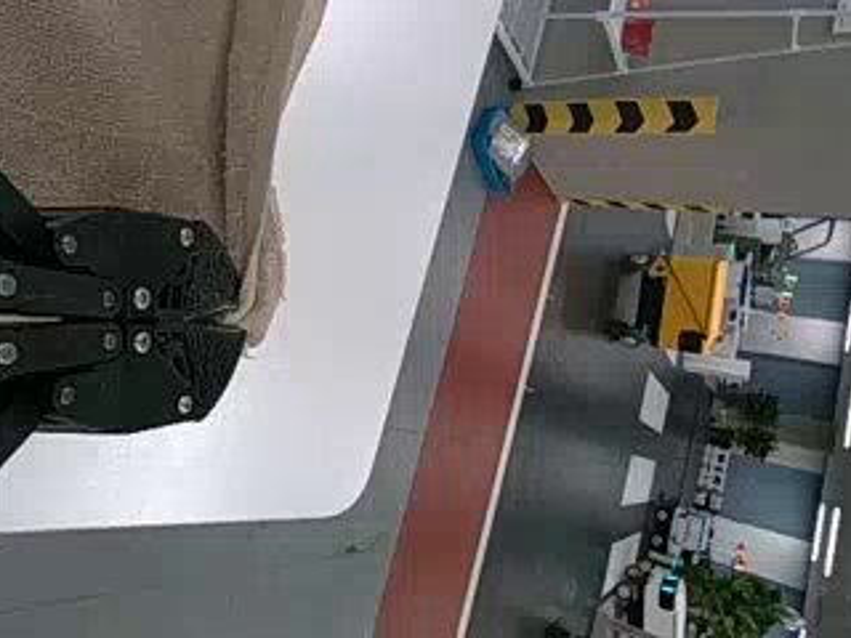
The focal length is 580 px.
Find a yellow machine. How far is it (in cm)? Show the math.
Location: (668, 315)
Endpoints: (663, 346), (673, 256)
Apparent size = √((673 - 663)² + (346 - 256)²) = 91 px
Actual size ≈ 68.2 cm
Depth = focal length × actual size / apparent size = 580 × 68.2 / 91 = 434.7 cm
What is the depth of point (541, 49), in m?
2.356
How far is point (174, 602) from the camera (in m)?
1.364
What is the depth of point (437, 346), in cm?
223.9
